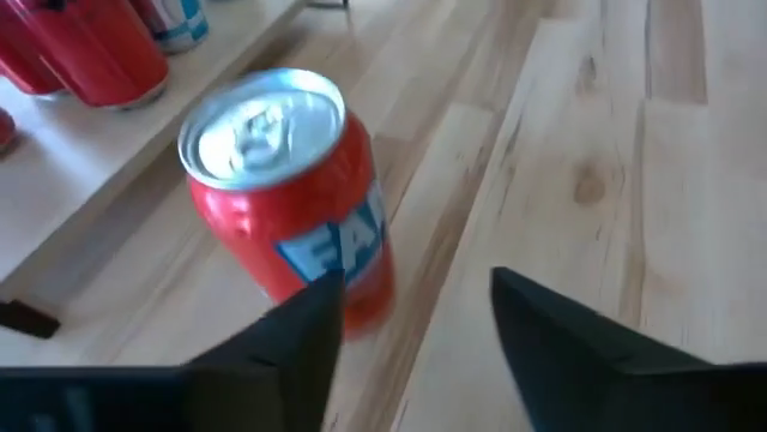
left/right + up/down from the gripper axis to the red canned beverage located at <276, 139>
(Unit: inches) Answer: You'd move 1.7 in left and 1.5 in up.
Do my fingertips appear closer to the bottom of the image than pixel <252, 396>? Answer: Nope.
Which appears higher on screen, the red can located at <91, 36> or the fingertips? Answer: The red can located at <91, 36> is higher in the photo.
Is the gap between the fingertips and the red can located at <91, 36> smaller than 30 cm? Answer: Yep
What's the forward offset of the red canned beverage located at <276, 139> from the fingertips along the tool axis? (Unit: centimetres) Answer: 2.4 cm more.
